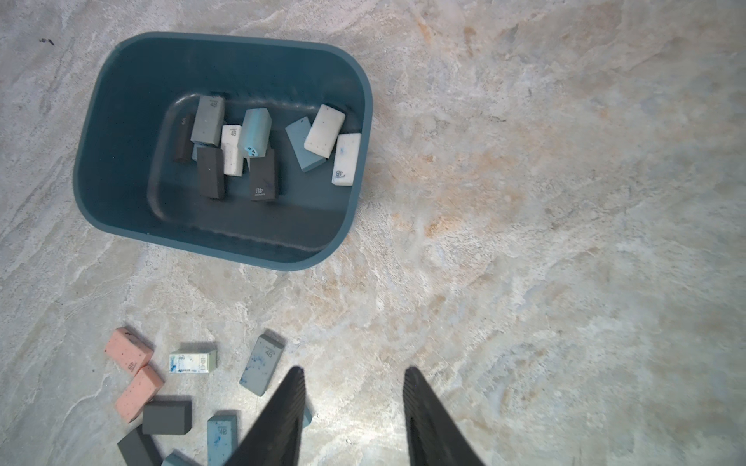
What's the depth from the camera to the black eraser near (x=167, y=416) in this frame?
The depth is 0.246 m.
